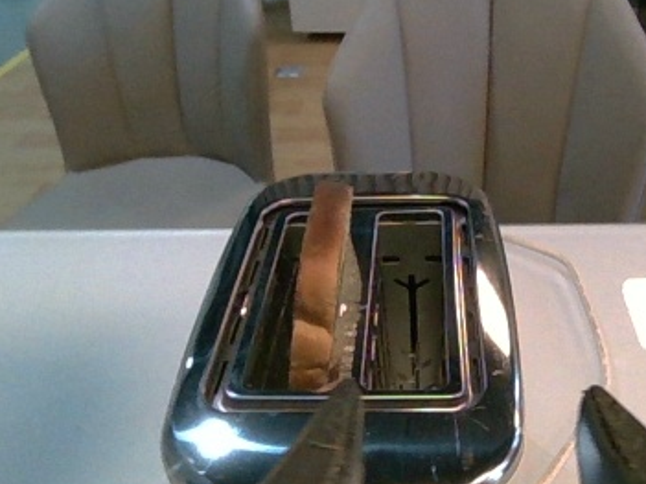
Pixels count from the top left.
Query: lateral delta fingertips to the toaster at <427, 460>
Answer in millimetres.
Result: Something like 1 mm left.
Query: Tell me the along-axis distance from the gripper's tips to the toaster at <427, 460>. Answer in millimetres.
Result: 124 mm forward.
